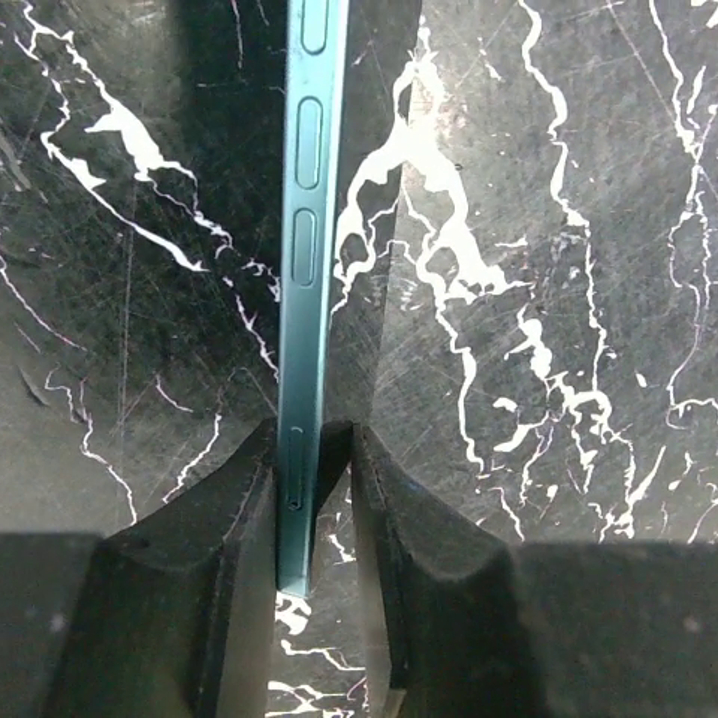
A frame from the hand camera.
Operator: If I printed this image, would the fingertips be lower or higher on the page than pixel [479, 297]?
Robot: Lower.
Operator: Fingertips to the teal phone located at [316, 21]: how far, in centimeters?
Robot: About 9 centimeters.
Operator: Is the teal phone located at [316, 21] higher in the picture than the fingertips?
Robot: Yes.
